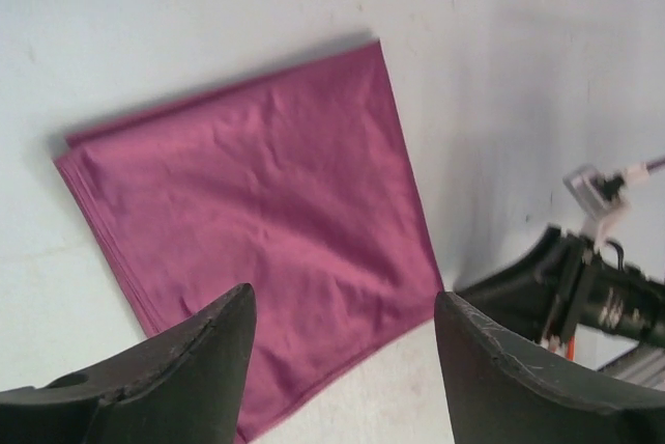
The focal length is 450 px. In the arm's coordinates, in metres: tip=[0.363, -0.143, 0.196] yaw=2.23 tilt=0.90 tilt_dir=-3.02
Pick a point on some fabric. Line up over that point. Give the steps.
Fabric: at (242, 187)
Spot straight below the gripper: (196, 239)
Offset right in the image ~ 0.035 m
Offset up in the image ~ 0.035 m
Image right, in the arm's axes = (cos(yaw), sin(yaw)) = (cos(2.23), sin(2.23)) = (-0.612, 0.790)
Image up, in the arm's axes = (-sin(yaw), cos(yaw)) = (-0.790, -0.612)
Move = offset right * image right + offset up * image up = 0.035 * (-0.612, 0.790) + 0.035 * (-0.790, -0.612) = (-0.049, 0.006) m
Target = tip + move = (0.363, -0.143) + (-0.049, 0.006) = (0.314, -0.137) m
Length of the move = sqrt((-0.049)**2 + 0.006**2) = 0.049 m
Lined up already (within 0.02 m)? 0.049 >= 0.02, so no
